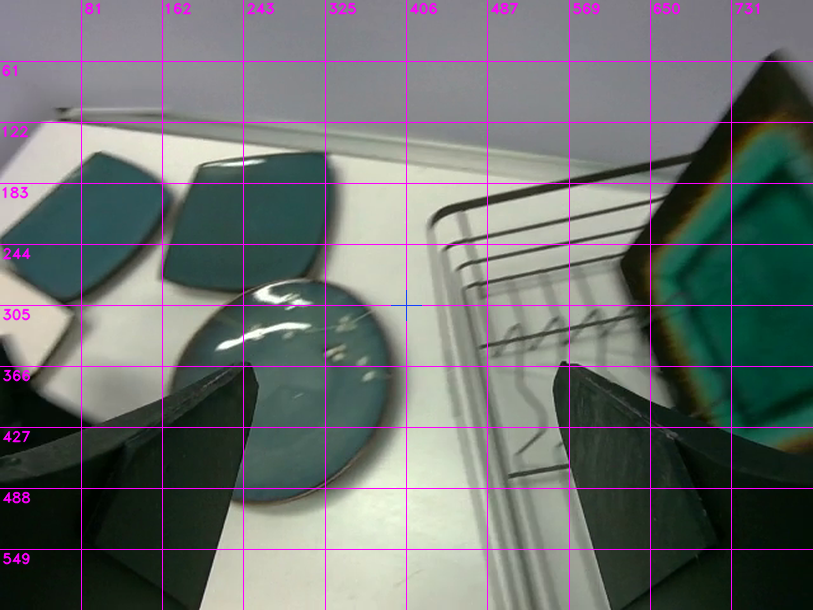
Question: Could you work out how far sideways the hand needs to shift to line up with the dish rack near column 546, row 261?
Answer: 13.6 cm right

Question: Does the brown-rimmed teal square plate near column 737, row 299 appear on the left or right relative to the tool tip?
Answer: right

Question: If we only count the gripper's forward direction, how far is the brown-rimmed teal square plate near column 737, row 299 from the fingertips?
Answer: 12.6 cm

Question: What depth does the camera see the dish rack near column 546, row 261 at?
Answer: 47.6 cm

